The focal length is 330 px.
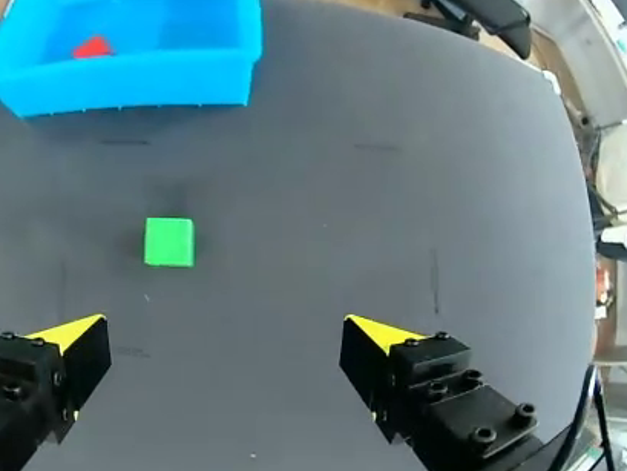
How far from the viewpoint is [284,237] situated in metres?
0.234

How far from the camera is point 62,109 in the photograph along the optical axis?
0.634 ft

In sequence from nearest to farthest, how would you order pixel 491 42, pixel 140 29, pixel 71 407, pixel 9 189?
pixel 71 407, pixel 9 189, pixel 140 29, pixel 491 42

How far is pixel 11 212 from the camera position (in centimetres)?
17.6

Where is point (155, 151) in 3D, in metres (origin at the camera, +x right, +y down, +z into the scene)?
(-0.118, -0.064, 0.218)

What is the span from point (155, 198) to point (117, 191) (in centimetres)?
3.1

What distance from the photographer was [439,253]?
0.268 metres

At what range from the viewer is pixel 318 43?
27.4cm

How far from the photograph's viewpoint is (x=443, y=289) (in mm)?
264

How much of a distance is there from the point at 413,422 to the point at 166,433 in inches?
7.93

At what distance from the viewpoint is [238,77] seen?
0.202 meters

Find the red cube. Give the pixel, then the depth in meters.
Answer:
(91, 48), 0.185 meters

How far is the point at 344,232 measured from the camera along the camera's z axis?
0.247 m

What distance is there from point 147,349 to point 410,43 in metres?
0.387

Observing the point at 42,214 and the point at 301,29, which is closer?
the point at 42,214

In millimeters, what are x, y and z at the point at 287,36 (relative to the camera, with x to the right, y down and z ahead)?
(-16, -188, 267)

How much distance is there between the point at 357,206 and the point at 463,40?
0.971ft

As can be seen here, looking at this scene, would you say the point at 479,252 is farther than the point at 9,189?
Yes
